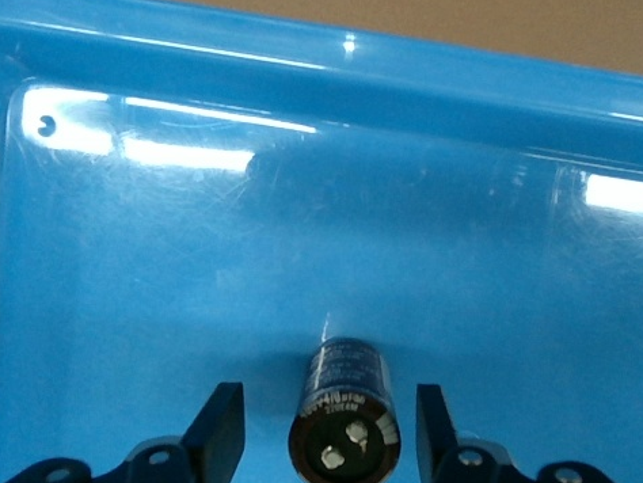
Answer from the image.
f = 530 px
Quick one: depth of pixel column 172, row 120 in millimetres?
178 millimeters

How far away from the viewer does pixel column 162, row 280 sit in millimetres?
186 millimeters

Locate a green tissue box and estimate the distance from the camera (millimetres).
I don't see any green tissue box in this image.

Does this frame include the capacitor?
yes

